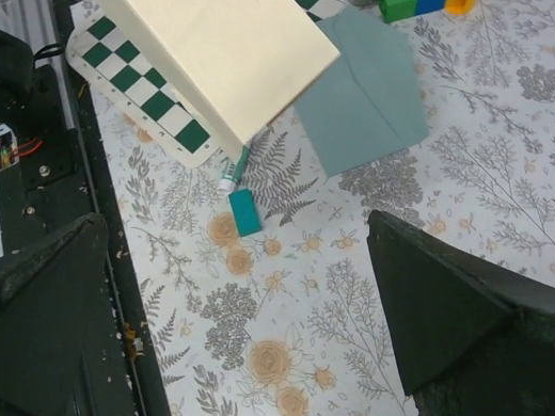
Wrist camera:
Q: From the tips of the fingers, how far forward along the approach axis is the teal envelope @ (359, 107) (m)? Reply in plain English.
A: Counting only the direction the gripper points, the teal envelope @ (359, 107) is ahead of the jaw tips by 0.331 metres.
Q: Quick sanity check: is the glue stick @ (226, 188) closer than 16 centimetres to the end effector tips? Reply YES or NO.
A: NO
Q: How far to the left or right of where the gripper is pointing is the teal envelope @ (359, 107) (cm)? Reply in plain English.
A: Seen from the wrist camera, the teal envelope @ (359, 107) is offset from the fingertips by 14.5 centimetres right.
